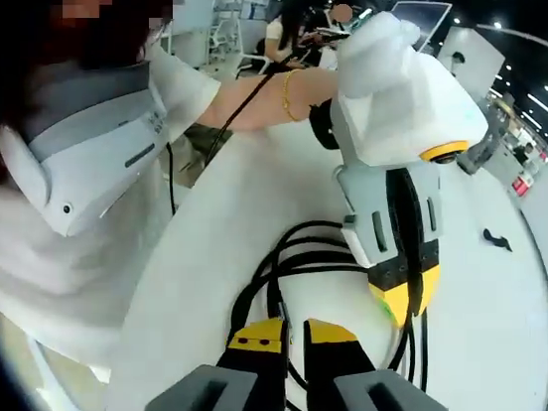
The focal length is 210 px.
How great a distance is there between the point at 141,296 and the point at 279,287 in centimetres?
11.4

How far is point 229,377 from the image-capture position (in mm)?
52

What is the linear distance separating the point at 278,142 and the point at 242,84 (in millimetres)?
105

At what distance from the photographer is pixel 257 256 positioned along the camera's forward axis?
0.17 m

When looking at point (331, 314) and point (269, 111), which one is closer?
point (331, 314)

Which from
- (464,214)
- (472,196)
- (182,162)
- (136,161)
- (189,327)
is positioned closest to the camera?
(189,327)

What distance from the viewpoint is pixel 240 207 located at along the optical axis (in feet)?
0.65

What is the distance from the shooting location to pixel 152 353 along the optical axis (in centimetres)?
10.4

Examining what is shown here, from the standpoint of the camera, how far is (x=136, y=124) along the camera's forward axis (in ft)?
0.48

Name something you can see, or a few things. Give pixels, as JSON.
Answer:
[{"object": "gold bracelet", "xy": [286, 100]}]

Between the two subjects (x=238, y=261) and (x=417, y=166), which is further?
(x=238, y=261)

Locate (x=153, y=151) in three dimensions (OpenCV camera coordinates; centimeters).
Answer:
(-11.5, -5.2, 17.1)

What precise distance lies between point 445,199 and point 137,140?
1.353 feet

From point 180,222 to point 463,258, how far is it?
1.100 feet

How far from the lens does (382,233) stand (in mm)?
124

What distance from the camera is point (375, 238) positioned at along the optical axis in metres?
0.12

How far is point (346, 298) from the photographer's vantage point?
0.491ft

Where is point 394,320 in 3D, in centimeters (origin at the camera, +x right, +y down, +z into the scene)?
(9.5, 9.3, 13.1)
